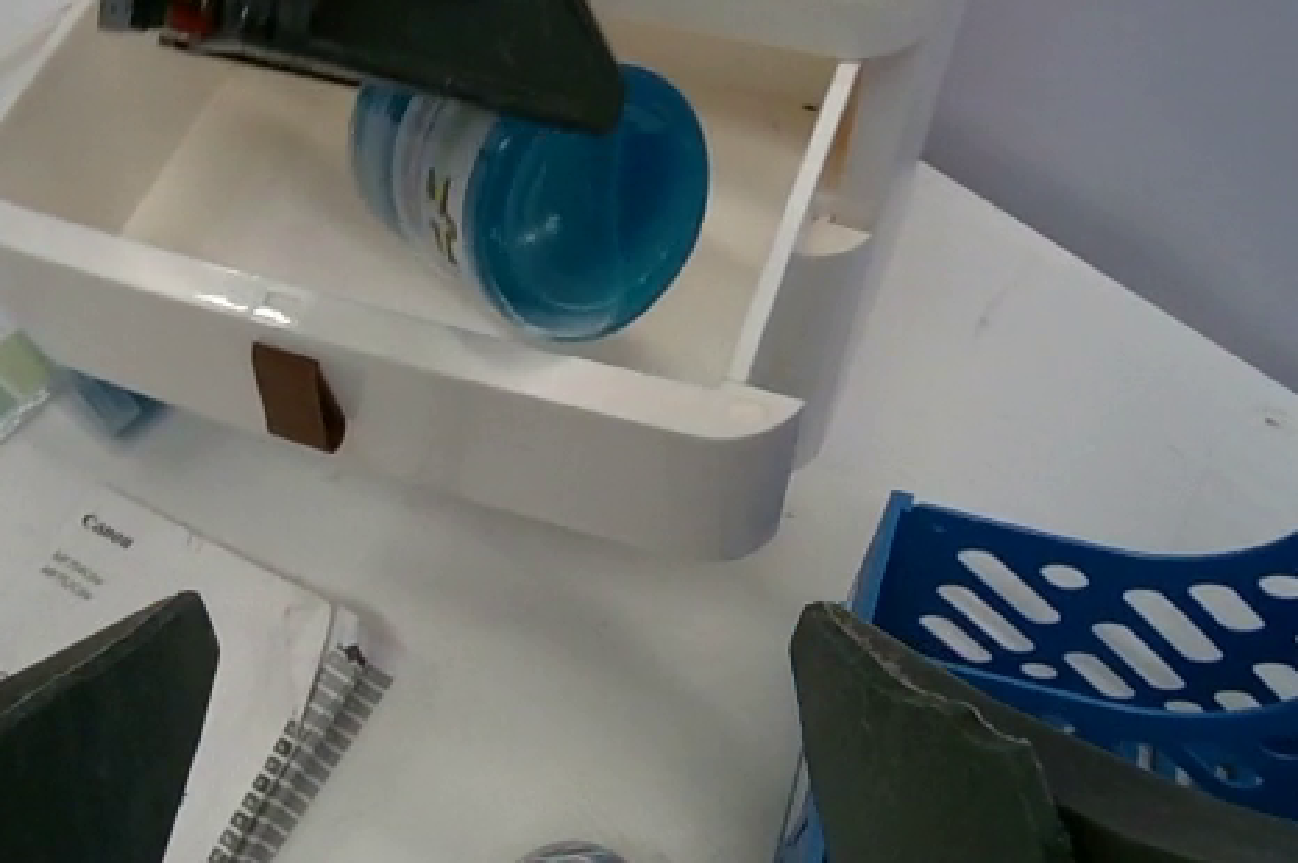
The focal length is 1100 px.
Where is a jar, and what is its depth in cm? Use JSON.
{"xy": [530, 199], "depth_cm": 23.8}
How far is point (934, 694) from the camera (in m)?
0.106
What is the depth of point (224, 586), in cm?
47.9
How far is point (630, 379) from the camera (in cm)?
26.3
